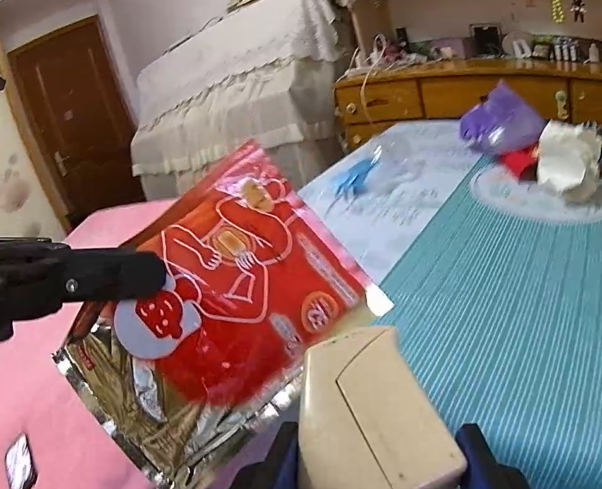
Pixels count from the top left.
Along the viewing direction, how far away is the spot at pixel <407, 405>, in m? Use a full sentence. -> Looking through the camera, the spot at pixel <407, 405> is about 0.100 m away.
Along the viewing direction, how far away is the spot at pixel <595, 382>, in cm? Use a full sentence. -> Relative to the camera, the spot at pixel <595, 382> sits at a depth of 17.7 cm.
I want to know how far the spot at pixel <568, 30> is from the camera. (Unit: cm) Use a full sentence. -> The distance between the lens and the spot at pixel <568, 30> is 110.0 cm.
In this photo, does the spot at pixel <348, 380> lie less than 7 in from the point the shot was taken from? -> Yes.
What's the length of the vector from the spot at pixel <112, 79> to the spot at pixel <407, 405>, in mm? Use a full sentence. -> The segment joining the spot at pixel <112, 79> and the spot at pixel <407, 405> has a length of 3801 mm.
